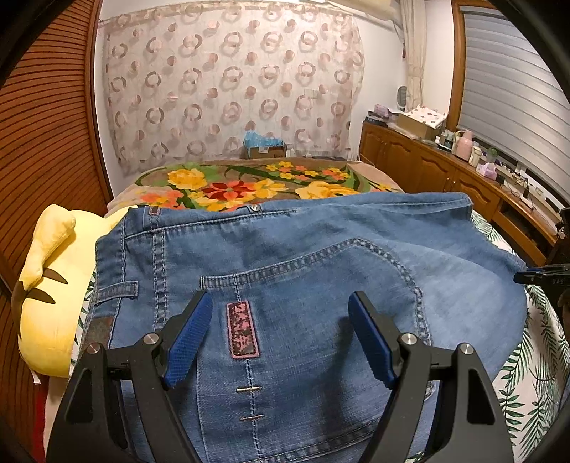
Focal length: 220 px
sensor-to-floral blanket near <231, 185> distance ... 86.4 centimetres
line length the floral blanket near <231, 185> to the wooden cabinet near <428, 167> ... 132.0 centimetres
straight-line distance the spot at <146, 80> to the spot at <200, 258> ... 178.1 centimetres
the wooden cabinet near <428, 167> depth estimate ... 122.0 centimetres
